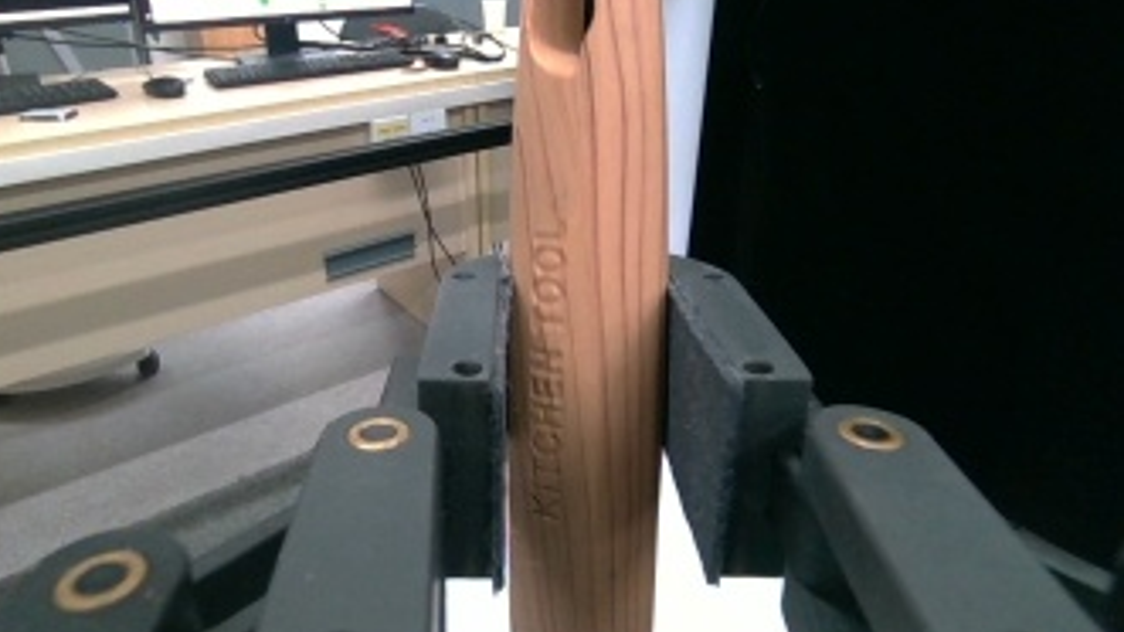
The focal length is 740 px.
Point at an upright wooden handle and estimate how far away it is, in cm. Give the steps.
Location: (589, 208)
Endpoints: (514, 275), (667, 275)
Apparent size = 667 - 514 = 153 px
Real size ≈ 1.9 cm
Distance = focal length · real size / apparent size = 740 · 1.9 / 153 = 9.2 cm
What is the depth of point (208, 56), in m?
1.880
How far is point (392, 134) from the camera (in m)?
1.582
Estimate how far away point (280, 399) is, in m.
1.906
